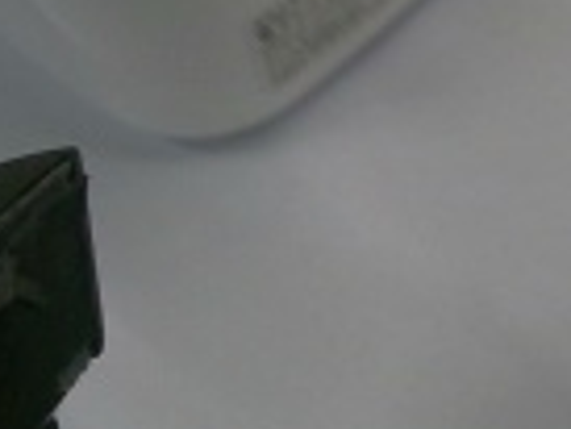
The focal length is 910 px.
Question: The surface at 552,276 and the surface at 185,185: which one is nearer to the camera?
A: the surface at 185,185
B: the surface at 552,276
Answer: B

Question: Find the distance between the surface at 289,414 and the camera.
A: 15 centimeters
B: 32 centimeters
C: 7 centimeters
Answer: A

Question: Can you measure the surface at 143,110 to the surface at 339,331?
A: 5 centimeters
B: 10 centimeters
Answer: A

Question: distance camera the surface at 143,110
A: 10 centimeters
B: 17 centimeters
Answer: B

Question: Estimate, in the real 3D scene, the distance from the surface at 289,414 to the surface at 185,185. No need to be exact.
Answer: 5 centimeters.

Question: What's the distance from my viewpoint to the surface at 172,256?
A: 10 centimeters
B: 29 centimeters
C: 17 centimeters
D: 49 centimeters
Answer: C

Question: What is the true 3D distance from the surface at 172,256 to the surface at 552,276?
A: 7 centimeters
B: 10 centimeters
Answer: A

